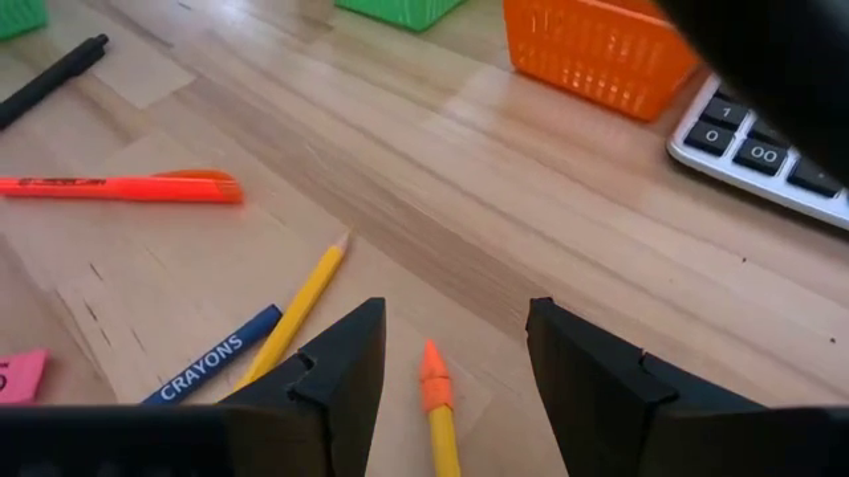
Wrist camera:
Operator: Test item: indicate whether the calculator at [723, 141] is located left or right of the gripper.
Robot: Right, judging by the image.
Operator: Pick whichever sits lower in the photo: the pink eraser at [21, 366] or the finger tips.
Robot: In the photo, the pink eraser at [21, 366] appears lower than the finger tips.
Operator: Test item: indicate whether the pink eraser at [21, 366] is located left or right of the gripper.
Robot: Left, judging by the image.
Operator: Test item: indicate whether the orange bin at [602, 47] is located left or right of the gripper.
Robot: Right, judging by the image.
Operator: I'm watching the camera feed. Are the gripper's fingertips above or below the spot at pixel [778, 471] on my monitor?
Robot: In the picture, the gripper's fingertips are above the spot at pixel [778, 471].
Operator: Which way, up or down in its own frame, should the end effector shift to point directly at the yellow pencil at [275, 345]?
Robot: Move the gripper down.
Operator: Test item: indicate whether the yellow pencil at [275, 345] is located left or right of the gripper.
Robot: Left, judging by the image.
